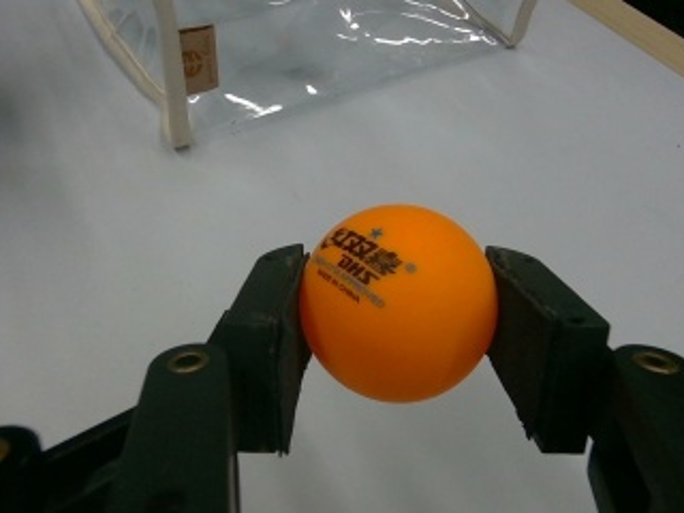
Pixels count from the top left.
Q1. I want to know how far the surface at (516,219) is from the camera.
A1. Around 23.5 cm.

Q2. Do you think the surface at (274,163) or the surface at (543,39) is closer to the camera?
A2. The surface at (274,163).

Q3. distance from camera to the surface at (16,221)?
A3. Around 21.3 cm.

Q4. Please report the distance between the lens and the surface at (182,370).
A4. Around 6.4 cm.

